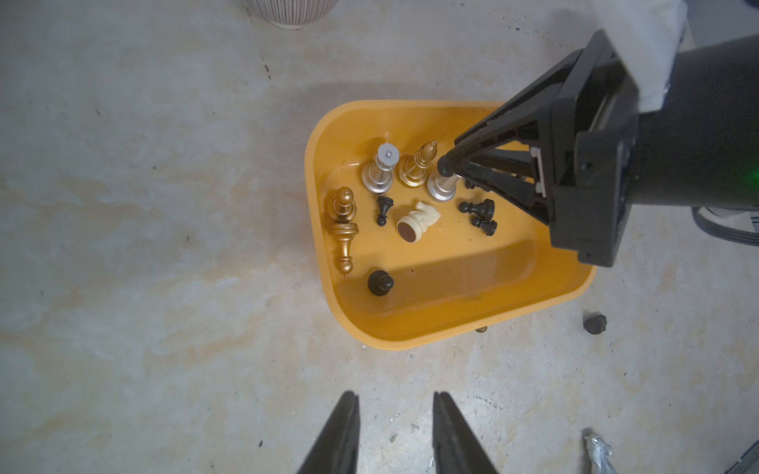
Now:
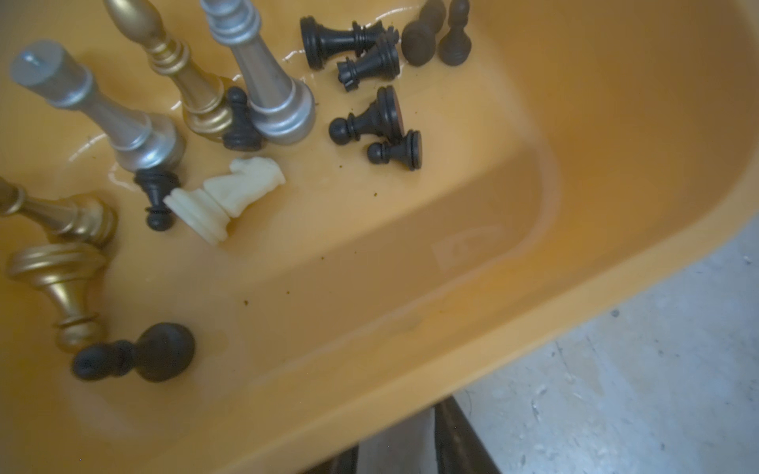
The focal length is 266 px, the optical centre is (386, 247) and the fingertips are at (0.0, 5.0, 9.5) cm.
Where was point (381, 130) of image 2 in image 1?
[483, 215]
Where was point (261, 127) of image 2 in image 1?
[435, 194]
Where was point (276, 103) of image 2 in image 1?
[447, 189]
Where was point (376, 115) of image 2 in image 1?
[485, 209]
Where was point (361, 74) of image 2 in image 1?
[476, 185]
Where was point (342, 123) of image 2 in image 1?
[467, 205]
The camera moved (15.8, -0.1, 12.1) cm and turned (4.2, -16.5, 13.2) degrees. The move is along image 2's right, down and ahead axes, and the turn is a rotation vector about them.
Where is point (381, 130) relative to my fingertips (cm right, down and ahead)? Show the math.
Same point in image 1: (483, 215)
Lens distortion: small
With the camera's turn undone = (483, 215) rotated by (-4.2, 16.5, -13.2) degrees = (571, 197)
Shift in x = 571 - 381 = 190 px
Pixels from centre = 571 - 386 = 185 px
Depth = (focal length * move right - pixels from centre * move ahead) / shift = (266 * 15.8 - 185 * 12.1) / 190 = (4202.8 - 2238.5) / 190 = 1964.3 / 190 = 10.3 cm
Right of the camera ~ -0.2 cm
Down from the camera ~ -4.2 cm
Offset = (right, down, depth) - fingertips = (-0.2, -4.2, 10.3) - (0.0, 5.0, 9.5) = (-0.2, -9.2, 0.8) cm
If I closed now, would that point be between the fingertips? no
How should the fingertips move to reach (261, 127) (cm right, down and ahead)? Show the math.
Same point in image 1: (435, 194)
Lens distortion: small
With the camera's turn undone = (435, 194) rotated by (-4.2, 16.5, -13.2) degrees = (506, 190)
Shift in x = 506 - 261 = 245 px
Pixels from centre = 506 - 386 = 120 px
Depth = (focal length * move right - pixels from centre * move ahead) / shift = (266 * 15.8 - 120 * 12.1) / 245 = (4202.8 - 1452) / 245 = 2750.8 / 245 = 11.2 cm
Right of the camera ~ -5.3 cm
Down from the camera ~ -4.8 cm
Offset = (right, down, depth) - fingertips = (-5.3, -4.8, 11.2) - (0.0, 5.0, 9.5) = (-5.3, -9.8, 1.7) cm
If I closed now, would that point be between the fingertips? no
